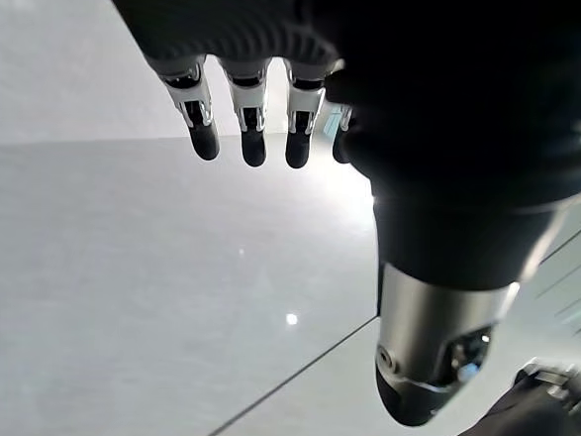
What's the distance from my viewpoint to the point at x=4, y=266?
approx. 67.5 centimeters
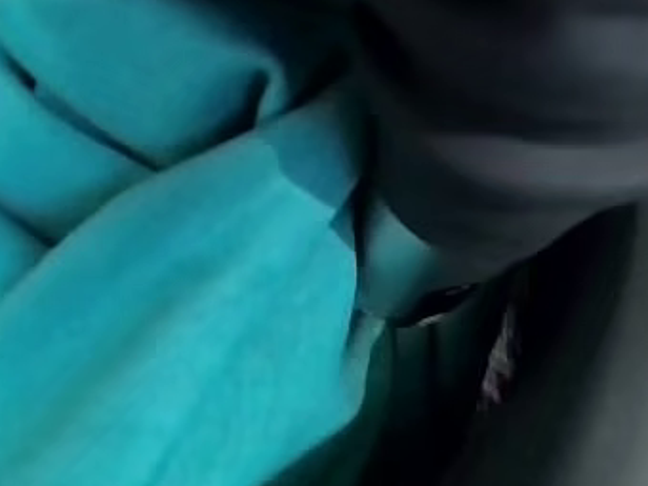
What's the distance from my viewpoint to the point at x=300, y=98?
approx. 7.4 centimeters
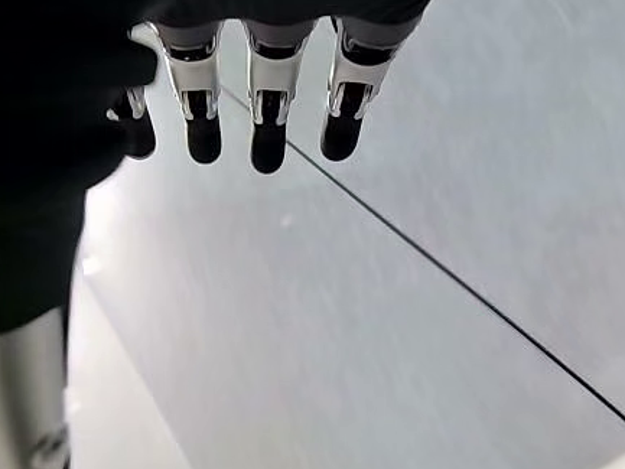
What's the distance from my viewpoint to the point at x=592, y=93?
approx. 54.3 centimeters
